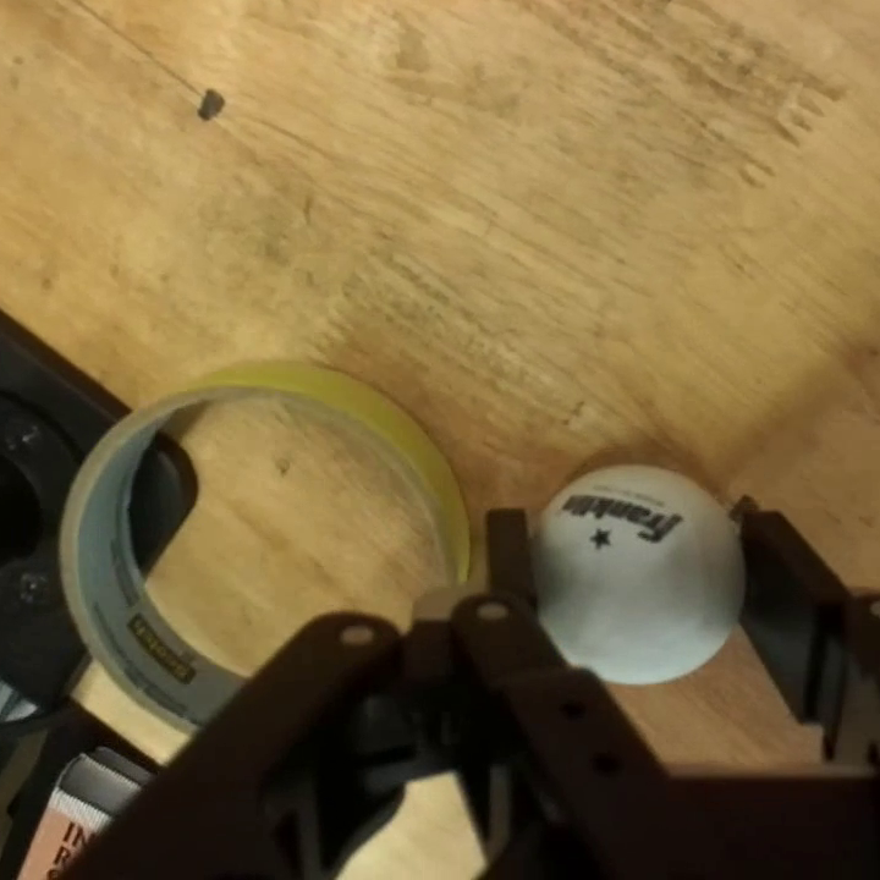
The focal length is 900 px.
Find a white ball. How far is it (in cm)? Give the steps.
Location: (642, 576)
Opposite edges: (639, 466), (639, 683)
Size in pixels = 683 - 466 = 217 px
Actual size: about 3.8 cm
Depth = focal length * actual size / size in pixels = 900 * 3.8 / 217 = 15.8 cm
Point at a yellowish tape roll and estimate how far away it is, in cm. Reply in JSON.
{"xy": [169, 676], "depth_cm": 20.5}
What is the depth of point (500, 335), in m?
0.19
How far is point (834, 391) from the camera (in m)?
0.18
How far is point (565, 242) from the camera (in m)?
0.18
